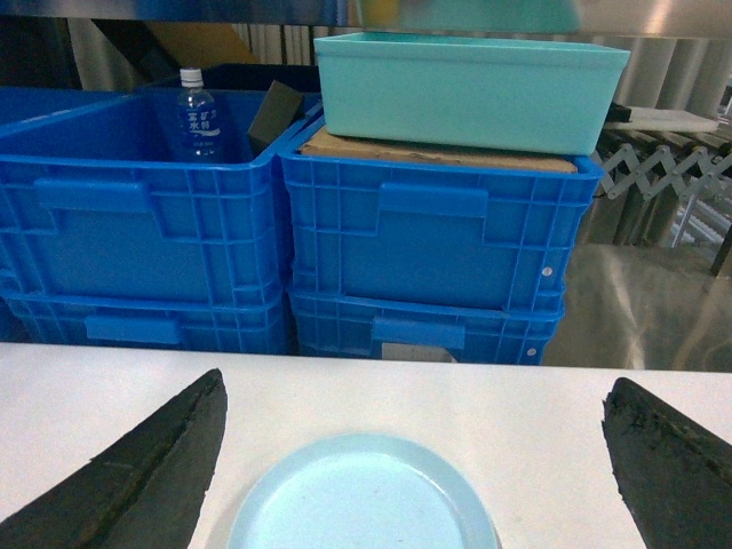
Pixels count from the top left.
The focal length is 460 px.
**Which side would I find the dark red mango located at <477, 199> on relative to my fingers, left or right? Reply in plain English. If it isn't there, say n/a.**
n/a

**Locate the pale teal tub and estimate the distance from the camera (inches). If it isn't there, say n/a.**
<469, 86>, 18.0 inches

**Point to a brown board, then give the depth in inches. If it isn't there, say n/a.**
<435, 152>, 19.0 inches

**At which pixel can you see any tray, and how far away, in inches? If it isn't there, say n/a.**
<364, 495>, 14.0 inches

